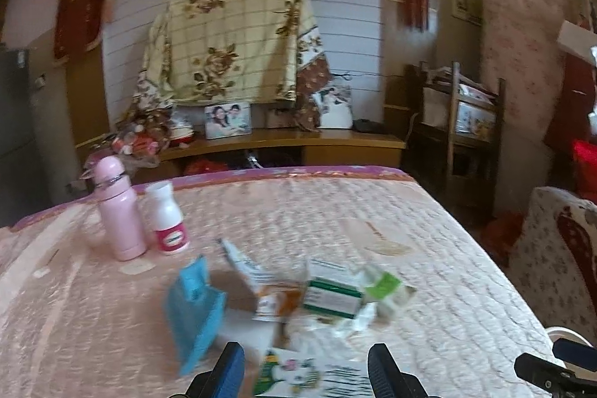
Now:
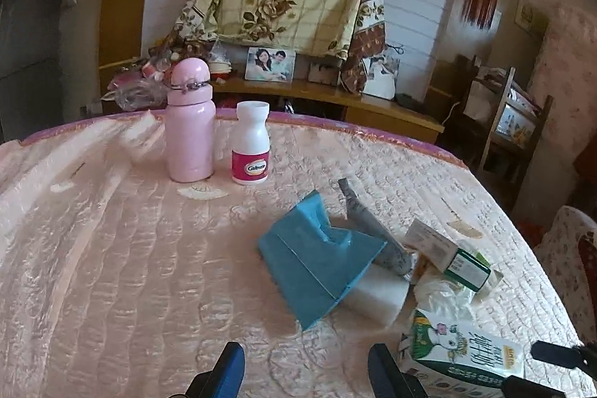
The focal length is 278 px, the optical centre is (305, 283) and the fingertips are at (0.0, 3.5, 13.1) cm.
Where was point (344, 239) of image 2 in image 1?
[200, 296]
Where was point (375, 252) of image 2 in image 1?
[216, 304]
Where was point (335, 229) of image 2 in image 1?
[206, 286]
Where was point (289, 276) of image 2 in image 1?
[176, 331]
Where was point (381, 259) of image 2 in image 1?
[245, 305]
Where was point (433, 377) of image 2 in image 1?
out of view
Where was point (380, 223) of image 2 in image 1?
[245, 273]
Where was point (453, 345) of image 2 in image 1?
[300, 380]
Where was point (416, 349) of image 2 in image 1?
[258, 386]
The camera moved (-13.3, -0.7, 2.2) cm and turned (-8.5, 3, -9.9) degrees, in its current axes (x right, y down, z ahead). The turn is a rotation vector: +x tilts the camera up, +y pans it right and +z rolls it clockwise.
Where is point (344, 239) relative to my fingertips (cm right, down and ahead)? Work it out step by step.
Match in image 1: (200, 296)
Lens distortion: small
With the camera's turn undone = (200, 296) rotated by (8.5, -3, 9.9) degrees = (185, 235)
Parallax in x = 185 - 344 = -159 px
Pixels from centre = 185 - 305 = -120 px
Depth = (focal length * move right - pixels from centre * move ahead) / parallax = (278 * (-13.3) - (-120) * 2.2) / (-159) = (-3697.4 - (-264)) / (-159) = -3433.4 / (-159) = 21.6 cm
Right of the camera = (x - centre x) * depth / focal length = (344 - 305) * 21.6 / 278 = 3.0 cm
Down from the camera = (y - centre y) * depth / focal length = (239 - 283) * 21.6 / 278 = -3.4 cm
Offset = (right, down, depth) - fingertips = (3.0, -3.4, 21.6) - (0.0, 3.5, 13.1) = (3.0, -6.9, 8.5) cm
Between the fingers? no
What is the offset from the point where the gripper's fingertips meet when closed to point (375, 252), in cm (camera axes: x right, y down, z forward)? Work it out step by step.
Match in image 1: (216, 304)
Lens distortion: small
With the camera's turn undone = (216, 304) rotated by (8.5, -3, 9.9) degrees = (201, 246)
Parallax in x = 201 - 375 = -174 px
Pixels from centre = 201 - 305 = -104 px
Depth = (focal length * move right - pixels from centre * move ahead) / parallax = (278 * (-13.3) - (-104) * 2.2) / (-174) = (-3697.4 - (-228.8)) / (-174) = -3468.6 / (-174) = 19.9 cm
Right of the camera = (x - centre x) * depth / focal length = (375 - 305) * 19.9 / 278 = 5.0 cm
Down from the camera = (y - centre y) * depth / focal length = (252 - 283) * 19.9 / 278 = -2.2 cm
Offset = (right, down, depth) - fingertips = (5.0, -2.2, 19.9) - (0.0, 3.5, 13.1) = (5.0, -5.7, 6.8) cm
Between the fingers? no
